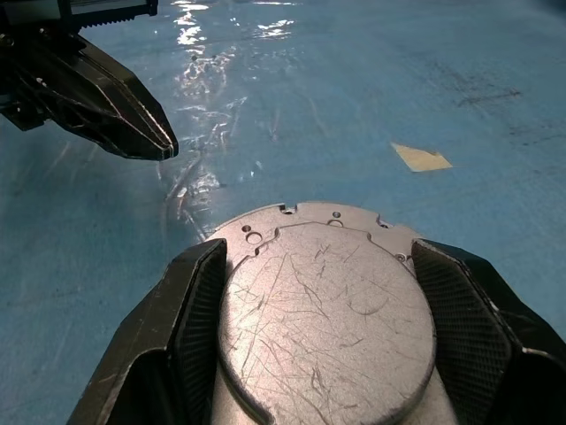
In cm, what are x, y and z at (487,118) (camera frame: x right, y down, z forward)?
(14.5, -6.7, 23.6)

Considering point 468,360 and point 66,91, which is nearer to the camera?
point 468,360

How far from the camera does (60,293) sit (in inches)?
5.84

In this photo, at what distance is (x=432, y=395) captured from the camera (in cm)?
7.5

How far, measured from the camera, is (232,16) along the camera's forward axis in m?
0.385

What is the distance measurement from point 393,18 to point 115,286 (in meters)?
0.387

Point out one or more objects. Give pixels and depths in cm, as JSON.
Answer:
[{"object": "lid", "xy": [327, 313], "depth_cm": 8.2}]

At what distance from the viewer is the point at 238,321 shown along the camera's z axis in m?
0.083

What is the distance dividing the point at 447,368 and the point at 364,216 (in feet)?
0.173

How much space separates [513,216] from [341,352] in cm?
14.7

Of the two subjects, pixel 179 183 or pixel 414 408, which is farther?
pixel 179 183

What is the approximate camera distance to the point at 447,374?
7.8cm

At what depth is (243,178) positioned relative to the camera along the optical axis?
19.7cm

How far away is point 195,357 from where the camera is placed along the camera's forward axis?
7.0 centimetres

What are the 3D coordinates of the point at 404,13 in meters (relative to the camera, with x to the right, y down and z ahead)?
(0.143, -0.227, 0.385)

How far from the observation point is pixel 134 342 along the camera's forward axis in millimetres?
62

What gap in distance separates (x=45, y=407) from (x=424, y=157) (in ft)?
0.703

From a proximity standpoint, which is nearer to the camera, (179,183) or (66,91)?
(66,91)
